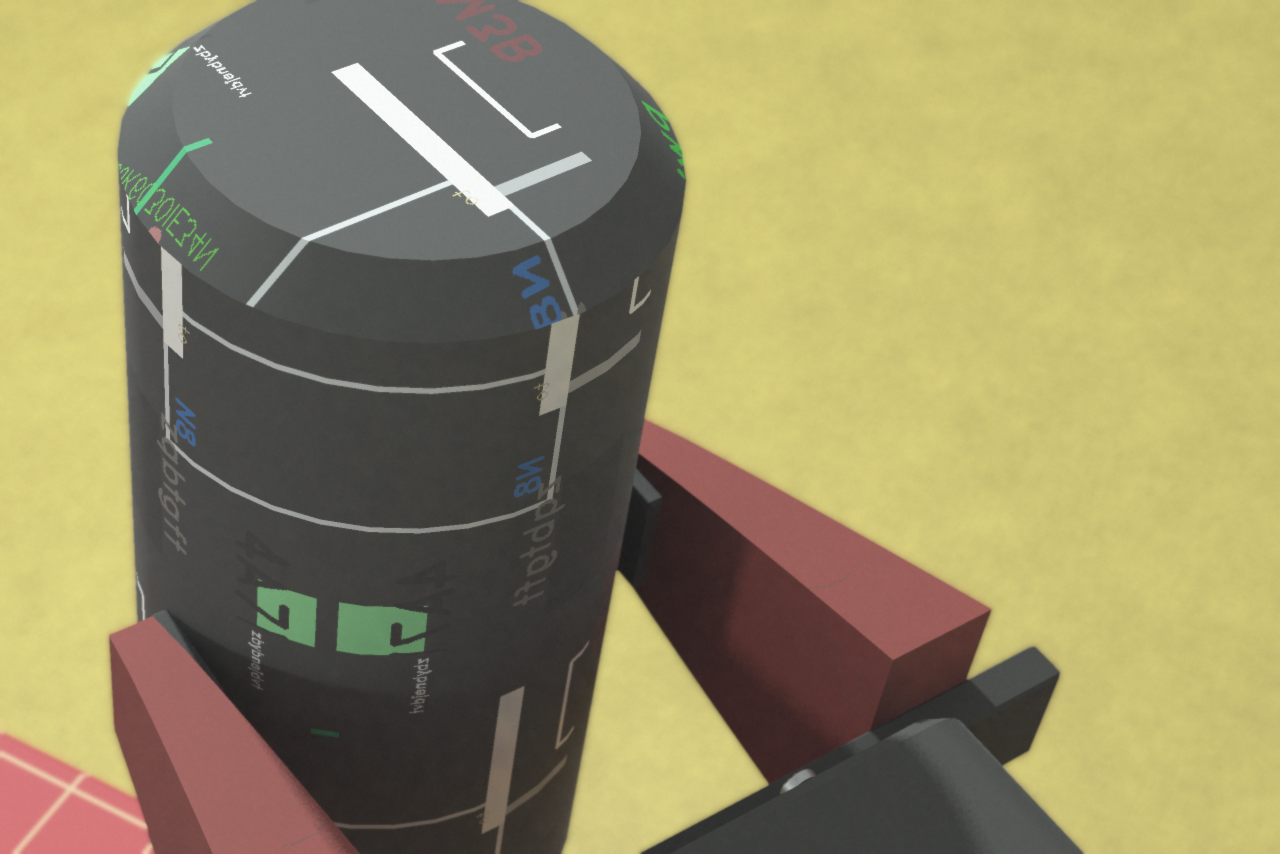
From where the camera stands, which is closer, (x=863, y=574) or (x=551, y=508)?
(x=551, y=508)

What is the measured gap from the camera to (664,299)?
0.846 ft

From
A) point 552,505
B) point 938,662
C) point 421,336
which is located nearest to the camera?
point 421,336

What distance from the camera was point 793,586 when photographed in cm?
28.2

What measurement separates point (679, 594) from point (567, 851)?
1326 millimetres

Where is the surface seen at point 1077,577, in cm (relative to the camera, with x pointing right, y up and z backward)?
(34.1, -11.7, -174.9)

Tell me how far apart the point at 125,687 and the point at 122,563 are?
1585 millimetres

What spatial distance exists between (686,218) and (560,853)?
69.08 inches

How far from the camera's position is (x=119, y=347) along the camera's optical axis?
1.988 metres

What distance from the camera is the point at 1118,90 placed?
216.0cm

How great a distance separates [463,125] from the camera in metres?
0.247

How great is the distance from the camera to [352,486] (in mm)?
245

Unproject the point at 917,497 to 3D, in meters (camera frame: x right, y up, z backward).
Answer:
(0.224, -0.057, -1.815)

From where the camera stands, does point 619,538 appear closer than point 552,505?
No

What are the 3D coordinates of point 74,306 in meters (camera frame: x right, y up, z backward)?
(-0.511, 0.109, -2.028)

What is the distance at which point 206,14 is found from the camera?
232.7 cm

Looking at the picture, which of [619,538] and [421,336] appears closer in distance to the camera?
[421,336]

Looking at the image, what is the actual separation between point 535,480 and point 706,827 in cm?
4.7

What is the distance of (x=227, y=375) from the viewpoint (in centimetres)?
23.9

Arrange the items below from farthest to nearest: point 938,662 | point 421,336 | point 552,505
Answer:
point 938,662 → point 552,505 → point 421,336

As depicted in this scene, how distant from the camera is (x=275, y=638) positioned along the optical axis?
0.265 m

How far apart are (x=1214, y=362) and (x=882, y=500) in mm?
324
